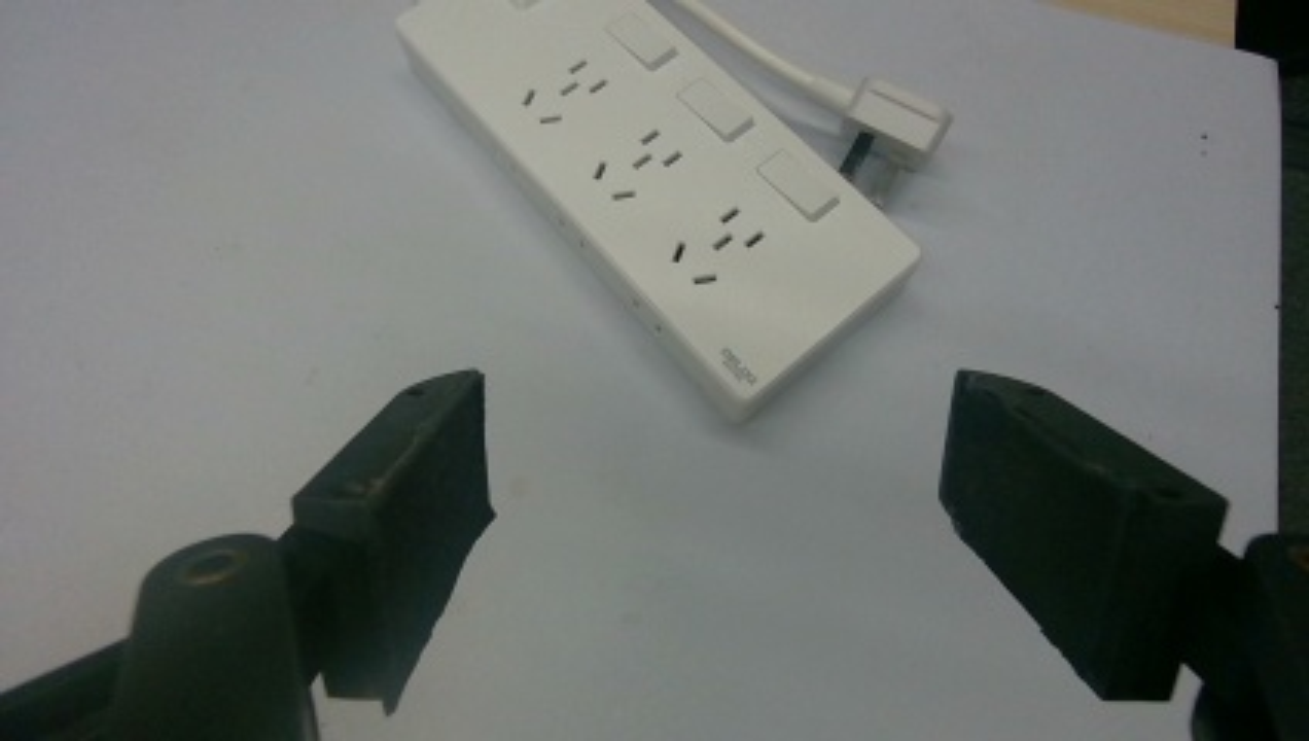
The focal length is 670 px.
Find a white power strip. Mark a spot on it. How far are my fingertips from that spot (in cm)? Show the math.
Where the fingertips would meet: pixel (706, 408), depth ≈ 11.2 cm
White power strip: pixel (748, 254), depth ≈ 23.1 cm
Forward = object depth - fingertip depth = 23.1 - 11.2 = 11.9 cm
Right of the fingertips ≈ 2.4 cm
Down from the fingertips ≈ -4.6 cm
Distance = sqrt(forward^2 + right^2 + down^2) = sqrt(11.9^2 + 2.4^2 + (-4.6)^2) = 13.0 cm
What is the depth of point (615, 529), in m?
0.223
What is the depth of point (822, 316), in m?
0.223
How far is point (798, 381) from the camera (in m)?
0.239
